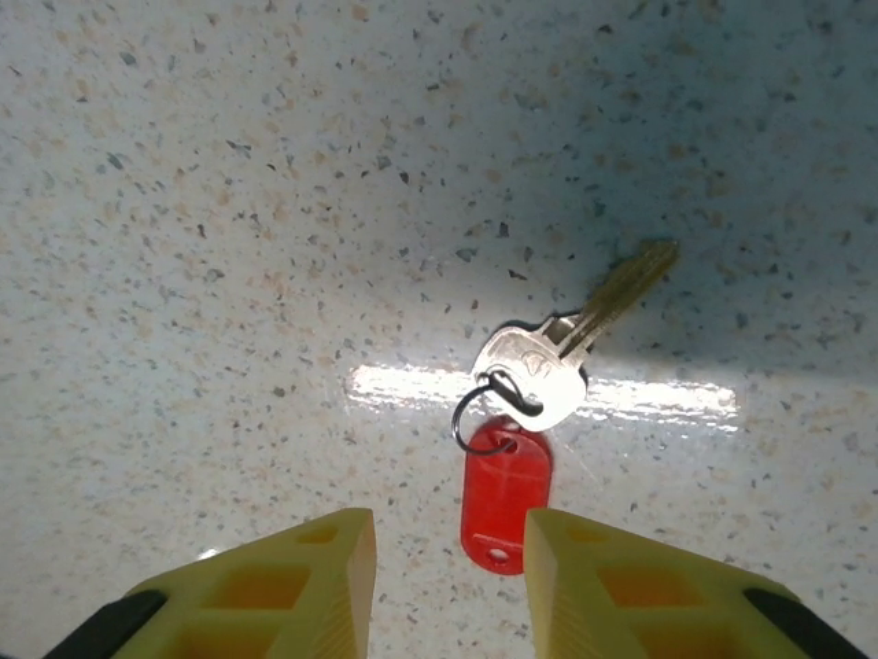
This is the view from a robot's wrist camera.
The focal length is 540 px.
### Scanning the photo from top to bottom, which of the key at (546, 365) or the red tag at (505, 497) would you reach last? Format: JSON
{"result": "the red tag"}

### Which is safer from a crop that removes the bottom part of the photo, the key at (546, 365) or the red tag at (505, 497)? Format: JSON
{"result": "the key"}

